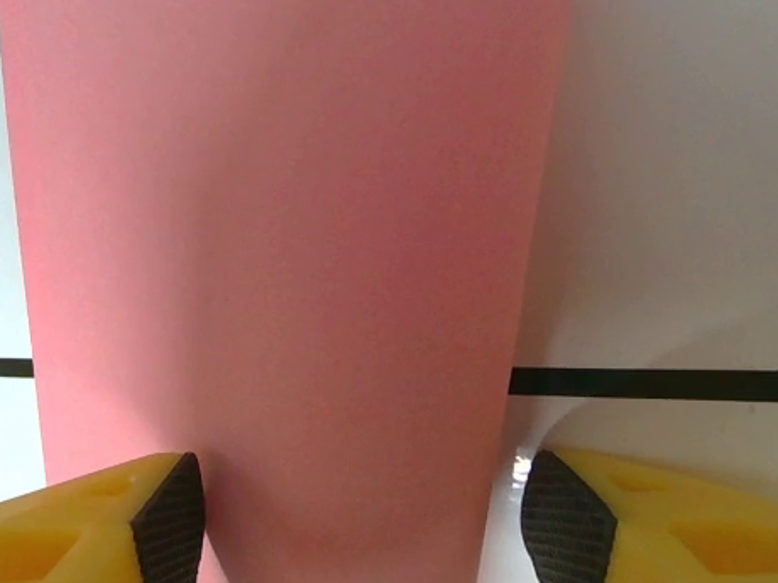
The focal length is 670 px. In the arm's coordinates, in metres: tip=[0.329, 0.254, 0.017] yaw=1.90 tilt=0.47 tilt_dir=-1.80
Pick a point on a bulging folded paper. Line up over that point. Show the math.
Bulging folded paper: pixel (291, 163)
Spot straight below the gripper: (371, 483)
Gap right in the image ≈ -0.010 m
Gap up in the image ≈ 0.046 m
Image right, in the arm's axes = (cos(yaw), sin(yaw)) = (cos(1.90), sin(1.90)) = (-0.323, 0.946)
Image up, in the arm's axes = (-sin(yaw), cos(yaw)) = (-0.946, -0.323)
Move = gap right × image right + gap up × image up = -0.010 × (-0.323, 0.946) + 0.046 × (-0.946, -0.323) = (-0.040, -0.024) m
Target = tip + move = (0.329, 0.254) + (-0.040, -0.024) = (0.289, 0.230) m
Distance to move = √((-0.040)² + (-0.024)²) = 0.047 m
Lined up to begin with (within 0.02 m)? 0.047 ≥ 0.02, so no
